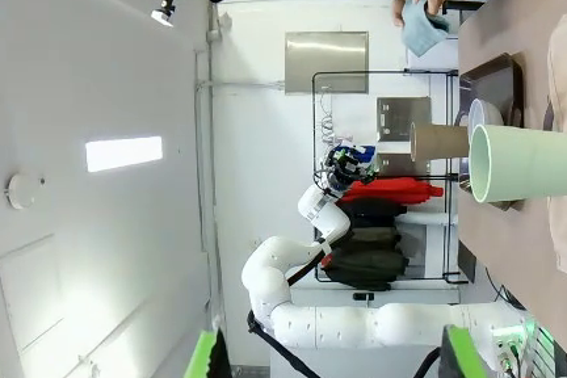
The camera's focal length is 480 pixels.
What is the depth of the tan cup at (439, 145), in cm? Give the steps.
Real size: about 7.1 cm
Opposite edges: (439, 125), (439, 158)
Size in the image = 158 - 125 = 33 px
Distance = focal length * real size / size in the image = 480 * 7.1 / 33 = 103.3 cm
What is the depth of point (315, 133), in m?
4.59
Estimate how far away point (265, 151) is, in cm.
463.0
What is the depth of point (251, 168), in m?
4.66
